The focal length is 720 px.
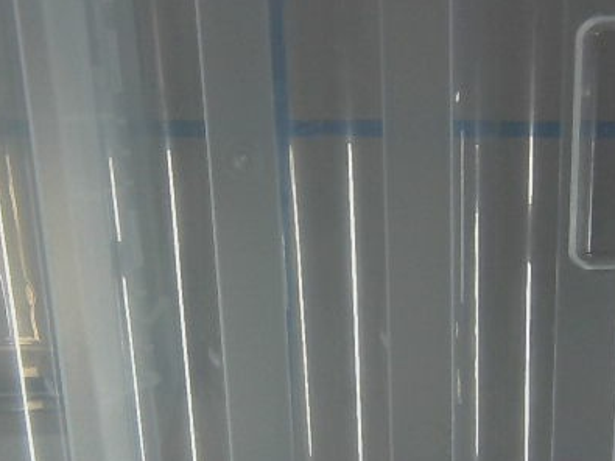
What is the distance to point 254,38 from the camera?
428 millimetres

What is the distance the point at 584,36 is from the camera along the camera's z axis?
37.9 centimetres

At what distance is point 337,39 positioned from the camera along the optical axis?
426 mm

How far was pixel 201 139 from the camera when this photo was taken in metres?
0.439

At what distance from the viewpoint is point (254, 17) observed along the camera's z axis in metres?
0.426

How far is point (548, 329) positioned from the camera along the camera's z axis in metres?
0.418

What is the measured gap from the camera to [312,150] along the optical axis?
43.8cm

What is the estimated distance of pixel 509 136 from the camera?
0.432 meters
